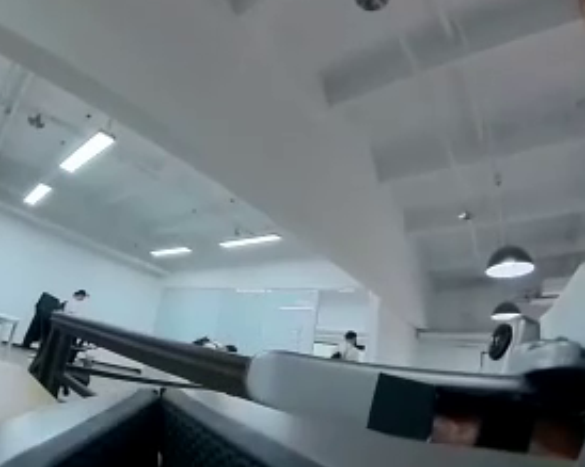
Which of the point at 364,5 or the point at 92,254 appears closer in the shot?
the point at 364,5

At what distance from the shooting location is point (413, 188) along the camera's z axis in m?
5.582

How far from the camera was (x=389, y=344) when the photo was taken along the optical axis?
20.548 feet

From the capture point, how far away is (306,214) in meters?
3.215

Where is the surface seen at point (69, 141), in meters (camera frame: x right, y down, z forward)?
(-3.312, -1.492, 4.035)

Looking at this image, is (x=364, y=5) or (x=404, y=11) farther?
(x=404, y=11)

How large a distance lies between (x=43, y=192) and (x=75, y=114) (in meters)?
1.825

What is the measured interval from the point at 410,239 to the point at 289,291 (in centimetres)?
257.1

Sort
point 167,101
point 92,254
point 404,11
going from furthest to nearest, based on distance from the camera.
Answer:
1. point 92,254
2. point 404,11
3. point 167,101

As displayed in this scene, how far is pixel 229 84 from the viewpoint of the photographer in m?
2.366

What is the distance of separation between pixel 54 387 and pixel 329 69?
3.829m

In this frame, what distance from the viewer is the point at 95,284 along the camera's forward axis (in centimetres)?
540.4

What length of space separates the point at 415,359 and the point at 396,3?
7108 mm

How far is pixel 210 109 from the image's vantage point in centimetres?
216.3

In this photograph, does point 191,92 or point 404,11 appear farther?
point 404,11

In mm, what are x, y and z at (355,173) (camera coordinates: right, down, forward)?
(821, -757, 4361)

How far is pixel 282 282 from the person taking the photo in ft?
20.612

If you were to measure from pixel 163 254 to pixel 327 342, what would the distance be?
11.668 ft

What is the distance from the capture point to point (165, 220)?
6.355 metres

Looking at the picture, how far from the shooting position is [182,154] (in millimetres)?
2090

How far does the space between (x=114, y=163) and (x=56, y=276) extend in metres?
2.678

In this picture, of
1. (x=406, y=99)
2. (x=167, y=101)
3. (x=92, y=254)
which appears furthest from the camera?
(x=92, y=254)

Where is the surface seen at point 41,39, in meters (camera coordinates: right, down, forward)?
(-1.170, -1.037, 1.145)
